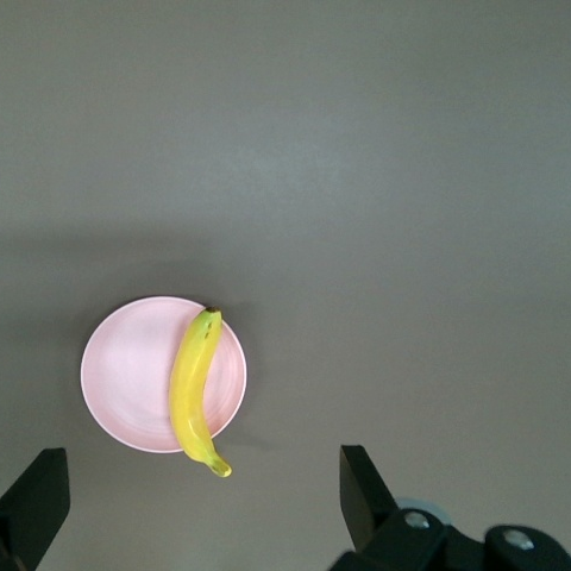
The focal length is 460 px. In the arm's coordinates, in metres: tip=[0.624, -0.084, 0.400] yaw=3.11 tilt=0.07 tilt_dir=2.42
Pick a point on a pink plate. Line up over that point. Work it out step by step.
Pink plate: pixel (130, 351)
Where the gripper would land: (203, 283)
Error right in the picture ~ -0.090 m
Error up in the picture ~ -0.081 m
Picture right, in the arm's axes = (cos(yaw), sin(yaw)) = (cos(3.11), sin(3.11)) = (-1.000, 0.032)
Picture up, in the arm's axes = (-sin(yaw), cos(yaw)) = (-0.032, -1.000)
Move = error right * picture right + error up * picture up = -0.090 * (-1.000, 0.032) + (-0.081) * (-0.032, -1.000) = (0.093, 0.078) m
New position = tip + move = (0.624, -0.084) + (0.093, 0.078) = (0.717, -0.006) m
Distance to move = sqrt(0.093**2 + 0.078**2) = 0.121 m
Lined up to begin with (within 0.02 m)? 0.121 >= 0.02, so no
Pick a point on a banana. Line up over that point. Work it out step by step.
Banana: pixel (201, 338)
Where the gripper would land: (203, 283)
Error right in the picture ~ -0.003 m
Error up in the picture ~ -0.056 m
Picture right, in the arm's axes = (cos(yaw), sin(yaw)) = (cos(3.11), sin(3.11)) = (-1.000, 0.032)
Picture up, in the arm's axes = (-sin(yaw), cos(yaw)) = (-0.032, -1.000)
Move = error right * picture right + error up * picture up = -0.003 * (-1.000, 0.032) + (-0.056) * (-0.032, -1.000) = (0.005, 0.056) m
New position = tip + move = (0.624, -0.084) + (0.005, 0.056) = (0.629, -0.028) m
Distance to move = sqrt(0.005**2 + 0.056**2) = 0.056 m
Lined up to begin with (within 0.02 m)? 0.056 >= 0.02, so no
